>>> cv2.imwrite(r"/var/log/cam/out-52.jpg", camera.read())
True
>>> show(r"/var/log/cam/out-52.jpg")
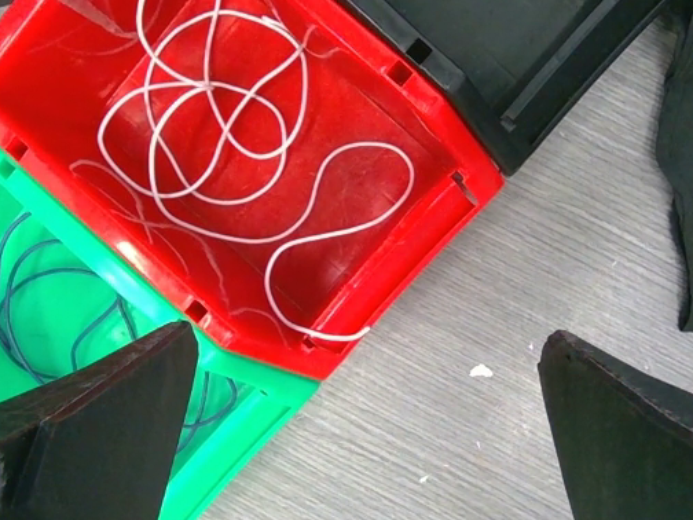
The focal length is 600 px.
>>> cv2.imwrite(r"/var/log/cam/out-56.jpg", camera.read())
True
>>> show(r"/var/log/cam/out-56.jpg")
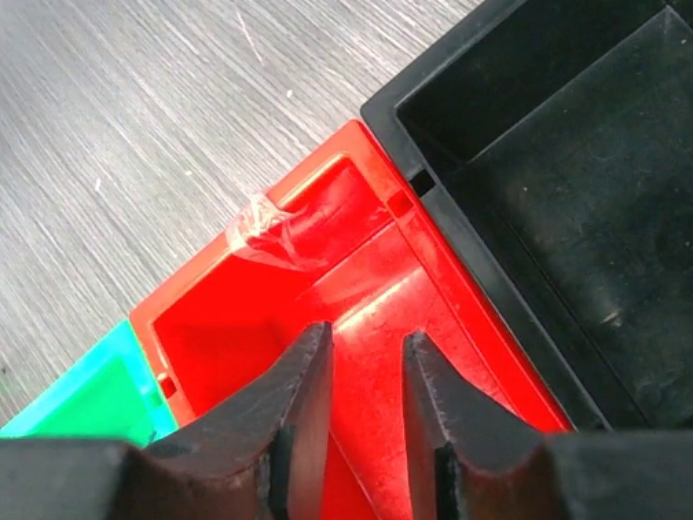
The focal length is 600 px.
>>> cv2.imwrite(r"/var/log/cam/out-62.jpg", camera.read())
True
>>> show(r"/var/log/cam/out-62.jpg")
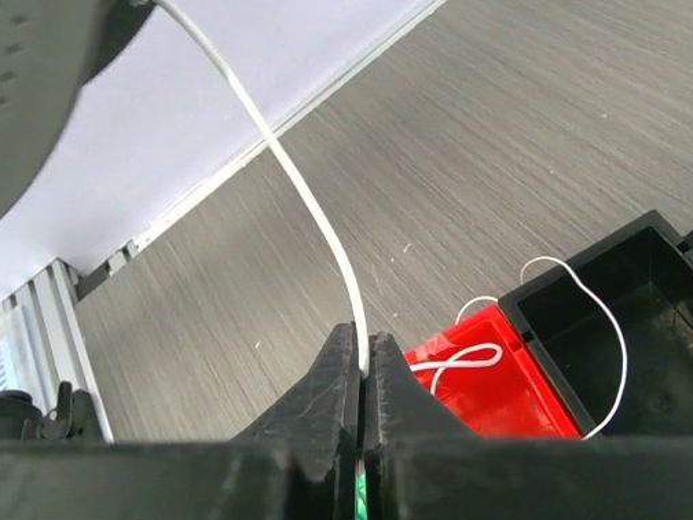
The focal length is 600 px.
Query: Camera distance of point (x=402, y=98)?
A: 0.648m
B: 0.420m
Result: A
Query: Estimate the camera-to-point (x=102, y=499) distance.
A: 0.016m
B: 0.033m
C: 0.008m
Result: B
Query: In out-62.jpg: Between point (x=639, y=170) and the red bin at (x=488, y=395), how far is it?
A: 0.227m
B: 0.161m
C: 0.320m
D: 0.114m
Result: A
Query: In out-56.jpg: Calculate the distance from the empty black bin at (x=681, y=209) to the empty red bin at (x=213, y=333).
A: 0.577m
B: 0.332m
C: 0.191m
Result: C
